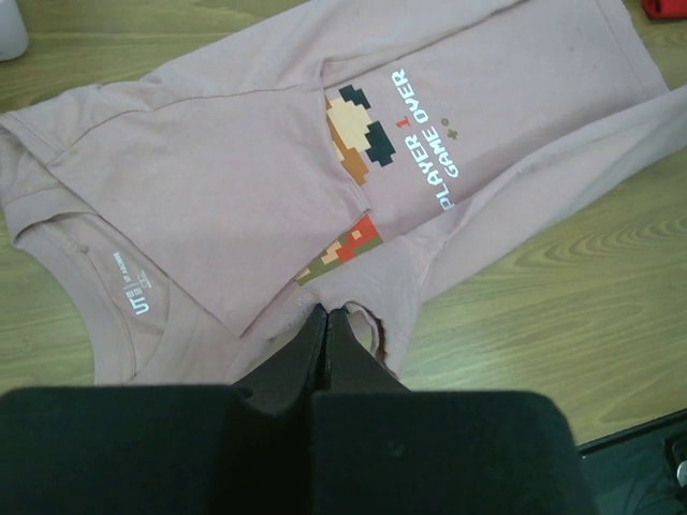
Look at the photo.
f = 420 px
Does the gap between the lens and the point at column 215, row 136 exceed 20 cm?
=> yes
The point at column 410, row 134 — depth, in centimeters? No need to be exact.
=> Around 40 cm.
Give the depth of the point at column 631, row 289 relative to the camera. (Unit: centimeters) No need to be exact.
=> I'd estimate 44 cm.
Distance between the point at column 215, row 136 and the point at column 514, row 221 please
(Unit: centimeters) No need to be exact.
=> Around 27 cm.
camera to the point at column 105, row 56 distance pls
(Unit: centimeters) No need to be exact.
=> About 35 cm from the camera.
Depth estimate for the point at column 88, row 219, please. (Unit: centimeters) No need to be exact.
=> Approximately 32 cm.
